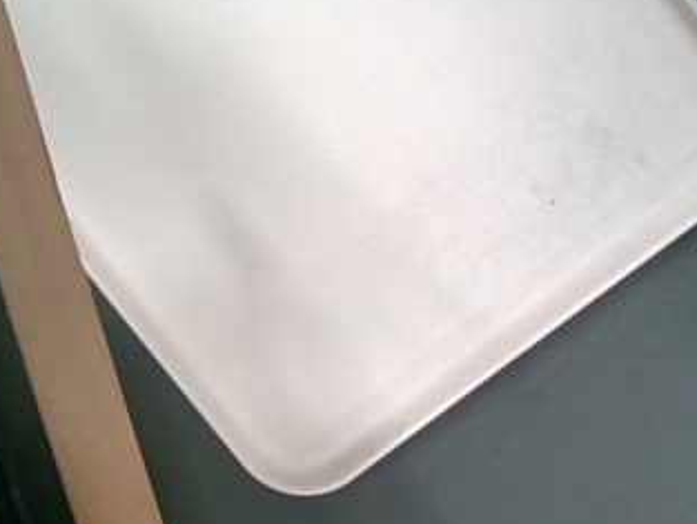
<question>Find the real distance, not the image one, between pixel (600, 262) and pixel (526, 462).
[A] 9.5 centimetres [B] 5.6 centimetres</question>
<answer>[A]</answer>
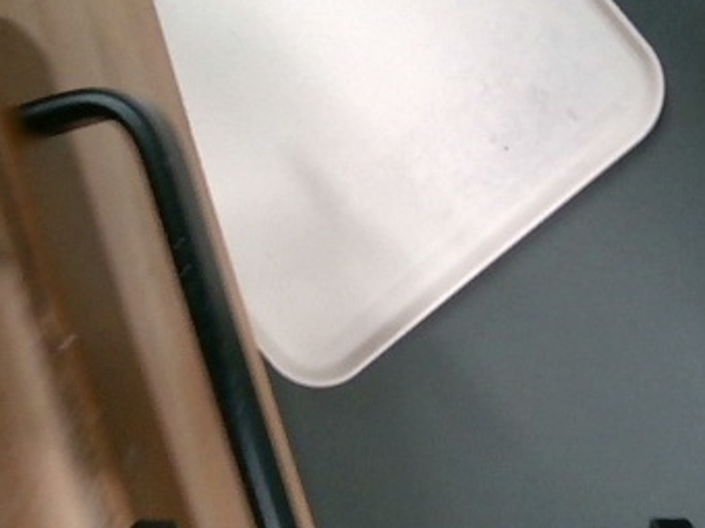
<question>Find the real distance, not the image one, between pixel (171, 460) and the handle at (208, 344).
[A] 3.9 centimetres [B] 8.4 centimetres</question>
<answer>[A]</answer>
